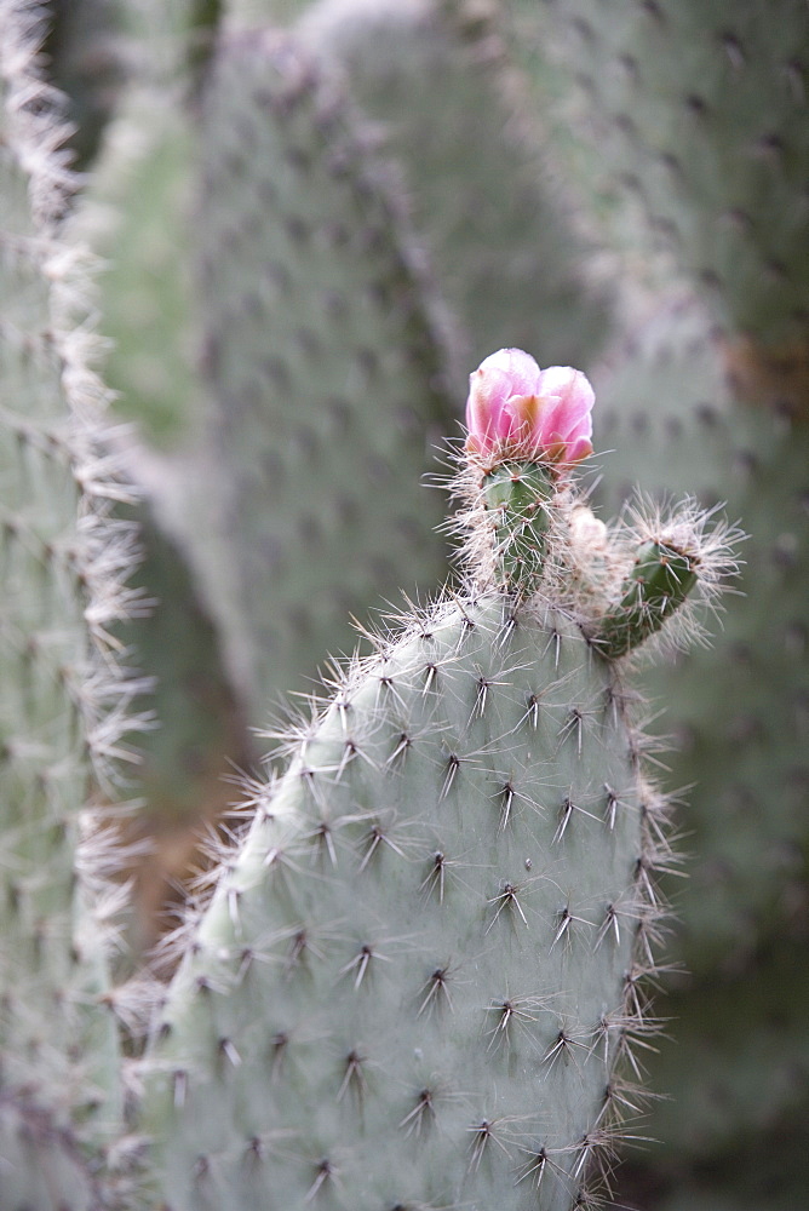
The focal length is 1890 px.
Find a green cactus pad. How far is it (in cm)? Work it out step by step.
Location: (307, 373)
Opposite edges: (287, 39), (311, 673)
Apparent size = √((311 - 287)² + (673 - 39)²) = 634 px
Actual size ≈ 30.1 cm
Distance from the camera = focal length · actual size / apparent size = 1890 · 30.1 / 634 = 89.7 cm
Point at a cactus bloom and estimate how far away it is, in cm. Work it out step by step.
Location: (528, 409)
Opposite edges: (469, 394), (591, 426)
Apparent size = √((591 - 469)² + (426 - 394)²) = 126 px
Actual size ≈ 3.6 cm
Distance from the camera = focal length · actual size / apparent size = 1890 · 3.6 / 126 = 54.0 cm
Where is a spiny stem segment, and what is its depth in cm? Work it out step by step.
Location: (520, 521)
Opposite edges: (518, 460), (521, 596)
Apparent size = √((521 - 518)² + (596 - 460)²) = 136 px
Actual size ≈ 3.9 cm
Distance from the camera = focal length · actual size / apparent size = 1890 · 3.9 / 136 = 54.2 cm
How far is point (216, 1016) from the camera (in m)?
0.56
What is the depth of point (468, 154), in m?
1.07
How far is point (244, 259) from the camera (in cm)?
90.4
